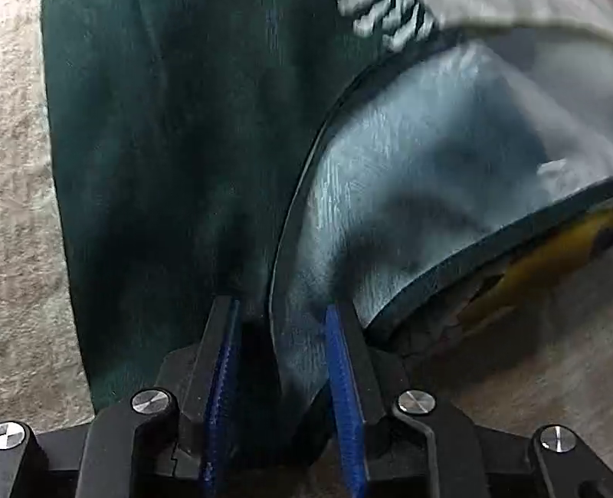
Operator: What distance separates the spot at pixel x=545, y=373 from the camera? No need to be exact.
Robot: 13 centimetres
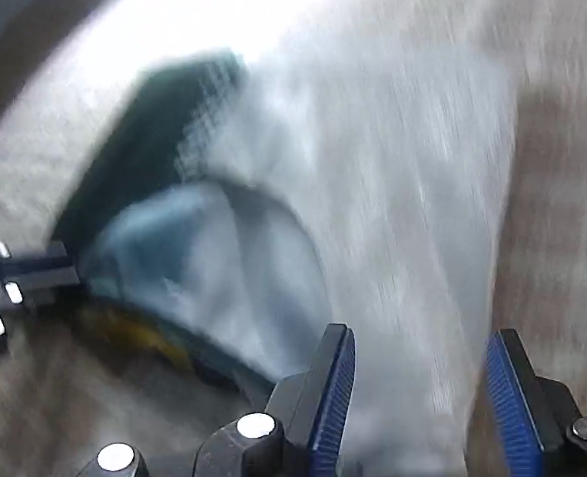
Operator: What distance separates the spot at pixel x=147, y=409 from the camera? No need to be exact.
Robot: 22 centimetres
